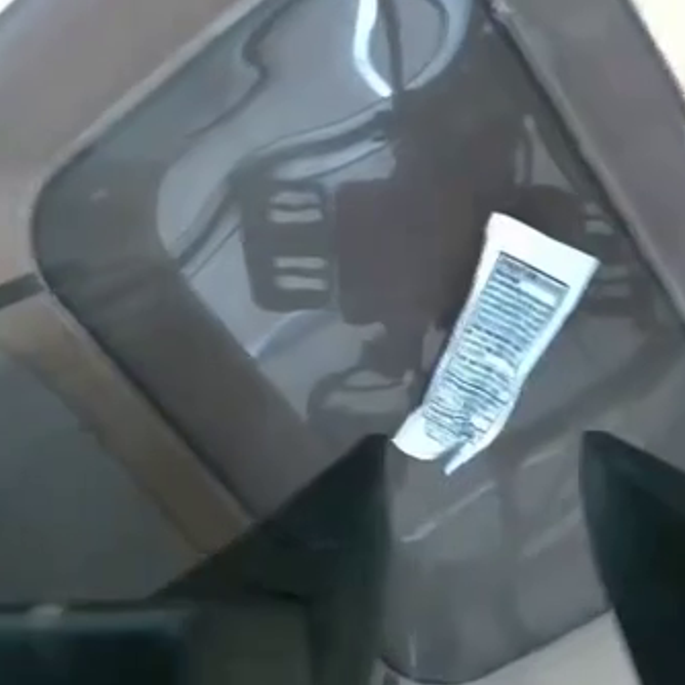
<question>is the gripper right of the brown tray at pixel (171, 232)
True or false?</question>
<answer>true</answer>
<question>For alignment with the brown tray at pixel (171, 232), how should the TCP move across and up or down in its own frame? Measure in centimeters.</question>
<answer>left: 6.7, then up: 2.6</answer>
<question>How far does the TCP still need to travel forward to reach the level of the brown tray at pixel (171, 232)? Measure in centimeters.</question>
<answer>5.5</answer>
